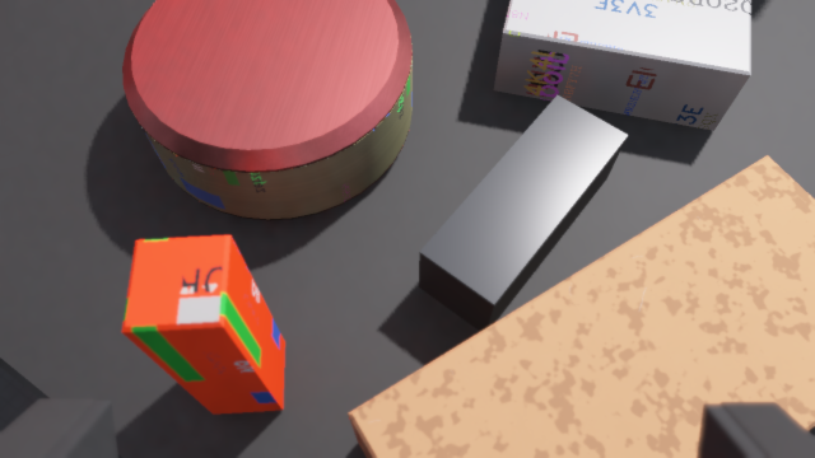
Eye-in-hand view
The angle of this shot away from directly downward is 28 degrees.
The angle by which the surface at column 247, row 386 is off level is 90 degrees.
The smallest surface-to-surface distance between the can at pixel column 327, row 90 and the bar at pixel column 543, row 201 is 3.1 centimetres.
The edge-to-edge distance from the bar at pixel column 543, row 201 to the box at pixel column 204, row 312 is 4.1 centimetres.
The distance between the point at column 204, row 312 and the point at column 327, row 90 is 8.4 centimetres.
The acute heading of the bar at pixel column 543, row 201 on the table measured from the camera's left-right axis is 51 degrees.
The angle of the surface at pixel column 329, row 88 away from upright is 90 degrees.
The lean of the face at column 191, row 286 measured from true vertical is 90 degrees.
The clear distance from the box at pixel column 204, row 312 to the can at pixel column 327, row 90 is 3.7 centimetres.
